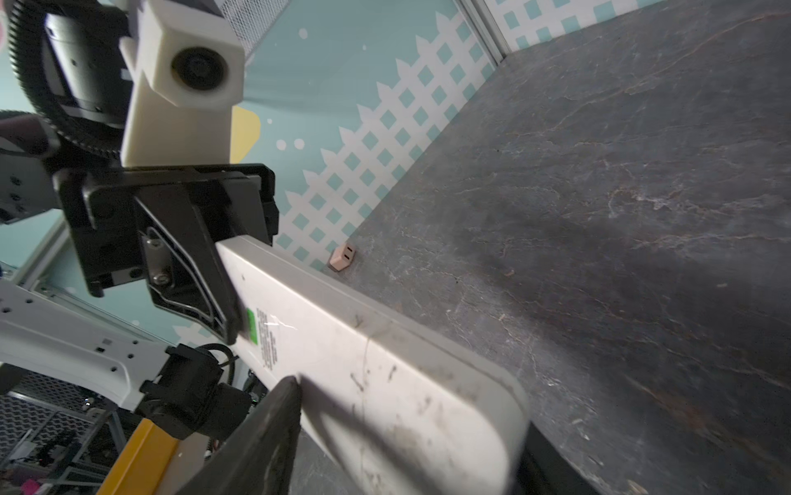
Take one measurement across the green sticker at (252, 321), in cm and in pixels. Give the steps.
True size ~ 1.4 cm
Opposite edges: (251, 310), (254, 343)
Size in pixels = sqrt((254 - 251)**2 + (343 - 310)**2) = 33 px
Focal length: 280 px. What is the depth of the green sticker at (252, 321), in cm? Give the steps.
Distance = focal length * true size / size in pixels = 280 * 1.4 / 33 = 11.9 cm
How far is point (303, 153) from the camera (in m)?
0.611
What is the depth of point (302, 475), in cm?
28.1
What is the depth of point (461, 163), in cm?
43.0
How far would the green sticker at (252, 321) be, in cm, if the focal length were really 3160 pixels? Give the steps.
Distance = focal length * true size / size in pixels = 3160 * 1.4 / 33 = 134.1 cm
